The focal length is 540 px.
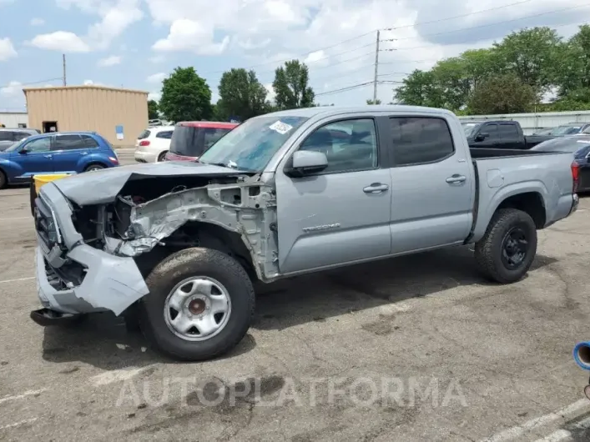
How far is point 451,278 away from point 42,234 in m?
4.35

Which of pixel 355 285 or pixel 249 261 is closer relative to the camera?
pixel 249 261

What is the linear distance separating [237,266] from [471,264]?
12.5ft

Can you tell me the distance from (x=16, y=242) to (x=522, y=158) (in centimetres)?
737

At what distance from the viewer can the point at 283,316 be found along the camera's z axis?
5089mm

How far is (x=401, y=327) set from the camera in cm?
481

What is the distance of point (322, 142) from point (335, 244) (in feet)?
2.97

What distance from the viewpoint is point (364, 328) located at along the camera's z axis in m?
4.79

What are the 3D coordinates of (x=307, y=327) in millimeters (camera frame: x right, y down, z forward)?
(112, 948, 4813)

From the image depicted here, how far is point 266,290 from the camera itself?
19.2 ft

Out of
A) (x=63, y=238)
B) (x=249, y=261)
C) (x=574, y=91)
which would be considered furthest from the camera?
(x=574, y=91)

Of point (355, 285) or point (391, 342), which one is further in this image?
point (355, 285)

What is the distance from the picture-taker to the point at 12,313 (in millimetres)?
5169

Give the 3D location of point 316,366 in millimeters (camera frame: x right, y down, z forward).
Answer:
(162, 1086, 4028)

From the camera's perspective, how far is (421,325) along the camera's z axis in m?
4.85

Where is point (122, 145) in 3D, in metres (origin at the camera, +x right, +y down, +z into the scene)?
(-13.80, -6.03, 43.08)

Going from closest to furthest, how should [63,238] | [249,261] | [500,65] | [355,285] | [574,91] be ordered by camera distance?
[63,238]
[249,261]
[355,285]
[574,91]
[500,65]

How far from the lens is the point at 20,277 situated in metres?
6.43

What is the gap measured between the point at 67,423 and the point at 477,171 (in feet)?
14.4

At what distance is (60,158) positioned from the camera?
15.6m

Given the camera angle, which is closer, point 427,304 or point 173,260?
point 173,260

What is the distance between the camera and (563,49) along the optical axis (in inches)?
2554

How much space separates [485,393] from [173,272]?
7.59 ft
